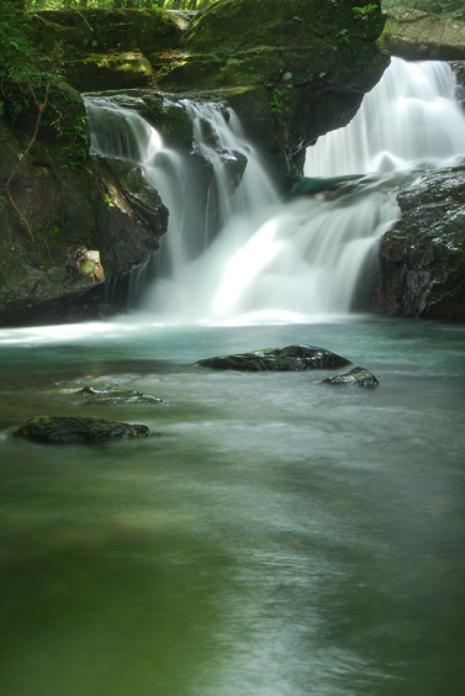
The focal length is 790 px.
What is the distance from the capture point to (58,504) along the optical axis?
11.1 feet

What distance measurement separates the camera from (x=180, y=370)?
22.9 feet

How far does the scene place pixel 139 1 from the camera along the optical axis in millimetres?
24004

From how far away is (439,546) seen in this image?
2982 millimetres

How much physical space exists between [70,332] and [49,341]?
0.88 meters

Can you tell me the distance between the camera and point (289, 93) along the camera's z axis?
13.4m

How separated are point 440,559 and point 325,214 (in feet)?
34.5

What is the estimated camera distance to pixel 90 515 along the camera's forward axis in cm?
326

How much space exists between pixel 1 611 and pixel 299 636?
35.9 inches

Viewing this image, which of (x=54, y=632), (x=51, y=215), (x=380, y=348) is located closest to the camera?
(x=54, y=632)

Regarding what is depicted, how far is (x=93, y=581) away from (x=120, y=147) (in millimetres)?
9700

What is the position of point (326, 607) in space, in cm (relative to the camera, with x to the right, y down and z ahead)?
(29, 81, 248)

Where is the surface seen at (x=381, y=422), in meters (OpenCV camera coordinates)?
(0.94, 0.47, 5.03)

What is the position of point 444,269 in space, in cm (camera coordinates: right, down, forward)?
(288, -107, 1092)

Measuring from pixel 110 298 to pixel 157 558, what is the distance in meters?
9.09

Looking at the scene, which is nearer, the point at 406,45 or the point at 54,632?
the point at 54,632

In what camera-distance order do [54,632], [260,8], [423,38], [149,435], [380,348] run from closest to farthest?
[54,632]
[149,435]
[380,348]
[260,8]
[423,38]

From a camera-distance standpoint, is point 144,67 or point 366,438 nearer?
point 366,438

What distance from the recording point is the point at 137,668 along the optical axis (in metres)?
2.11

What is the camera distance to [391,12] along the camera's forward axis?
2079 centimetres

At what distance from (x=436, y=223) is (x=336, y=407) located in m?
6.43

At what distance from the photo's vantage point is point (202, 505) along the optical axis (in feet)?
11.3
